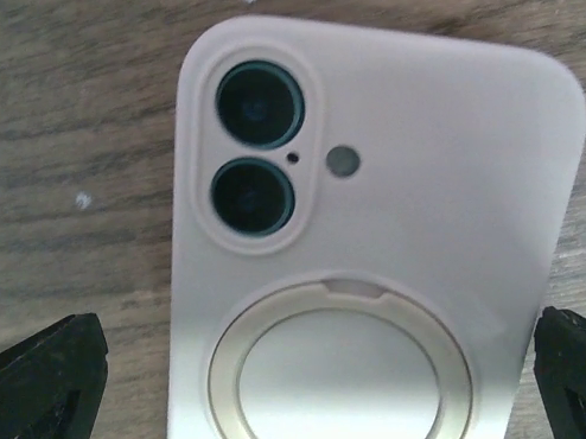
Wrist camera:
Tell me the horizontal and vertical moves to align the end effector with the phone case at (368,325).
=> Go 0.4 in right and 0.1 in up.
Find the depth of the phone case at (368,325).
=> Close to 3.7 in.
